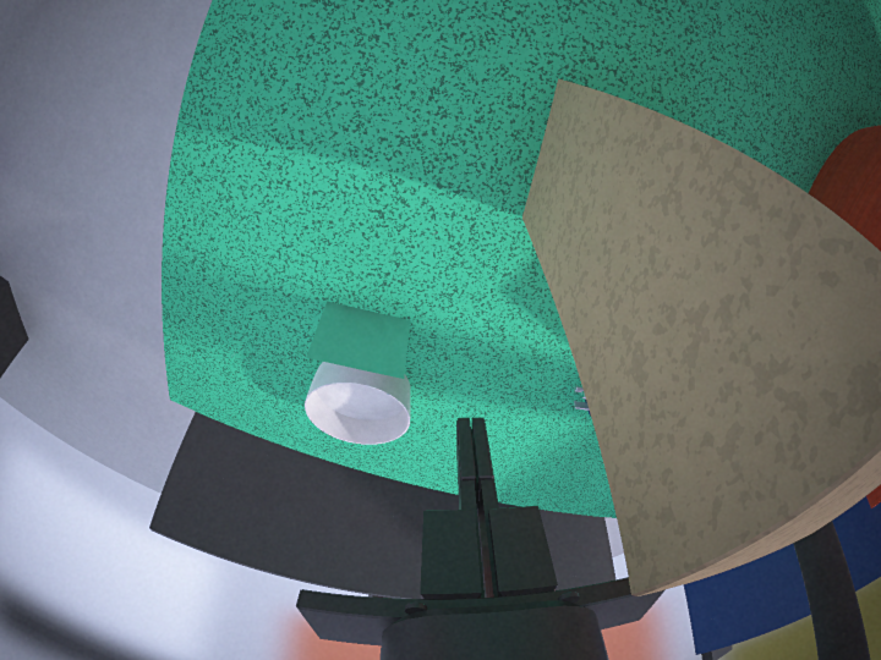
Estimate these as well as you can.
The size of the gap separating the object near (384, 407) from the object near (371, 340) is 20 millimeters.
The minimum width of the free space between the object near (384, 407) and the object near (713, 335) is 137 millimeters.
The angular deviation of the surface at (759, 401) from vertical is 0°.
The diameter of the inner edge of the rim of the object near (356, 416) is 77 millimeters.
